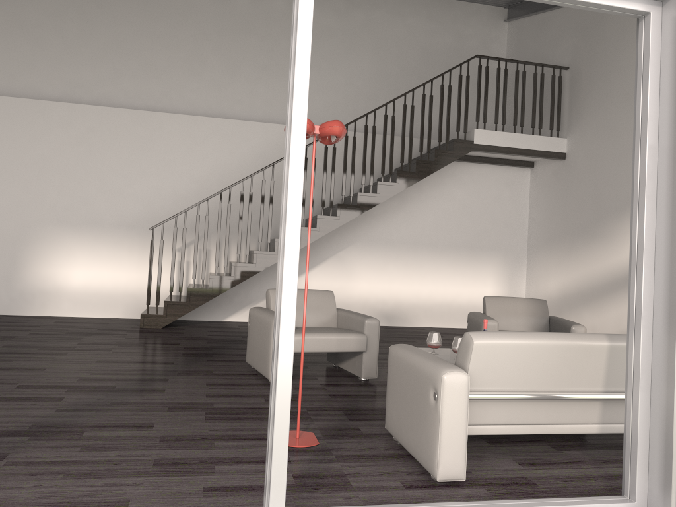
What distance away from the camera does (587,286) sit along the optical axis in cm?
811

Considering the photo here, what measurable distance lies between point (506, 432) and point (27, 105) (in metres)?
7.85

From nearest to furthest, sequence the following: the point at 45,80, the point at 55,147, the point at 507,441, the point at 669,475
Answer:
the point at 669,475 < the point at 507,441 < the point at 55,147 < the point at 45,80

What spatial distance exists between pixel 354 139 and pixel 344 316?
348 centimetres

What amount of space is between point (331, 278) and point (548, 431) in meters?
6.15

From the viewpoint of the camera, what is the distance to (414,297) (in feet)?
30.4

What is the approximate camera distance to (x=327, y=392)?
14.6 feet

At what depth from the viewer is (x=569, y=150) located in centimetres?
872

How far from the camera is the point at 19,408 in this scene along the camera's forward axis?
141 inches

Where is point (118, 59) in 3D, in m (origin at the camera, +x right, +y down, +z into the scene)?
(-3.52, -2.75, 9.37)

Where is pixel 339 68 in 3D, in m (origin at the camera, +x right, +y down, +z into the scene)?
(0.03, -2.81, 10.16)

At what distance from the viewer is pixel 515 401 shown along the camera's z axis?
2.88m

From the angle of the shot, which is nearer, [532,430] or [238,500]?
[238,500]

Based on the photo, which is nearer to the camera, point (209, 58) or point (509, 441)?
point (509, 441)

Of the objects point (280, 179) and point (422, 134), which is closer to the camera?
point (422, 134)

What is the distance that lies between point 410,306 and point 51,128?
588 centimetres

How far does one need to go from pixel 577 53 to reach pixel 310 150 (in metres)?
4.22

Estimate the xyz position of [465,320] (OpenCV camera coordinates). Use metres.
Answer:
(2.05, 1.45, 9.43)

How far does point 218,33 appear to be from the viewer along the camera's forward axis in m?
9.73

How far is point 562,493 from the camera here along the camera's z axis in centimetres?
270

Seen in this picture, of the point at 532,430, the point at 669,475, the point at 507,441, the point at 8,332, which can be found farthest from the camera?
the point at 8,332

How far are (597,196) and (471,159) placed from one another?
2.10 m

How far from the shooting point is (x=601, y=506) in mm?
2404
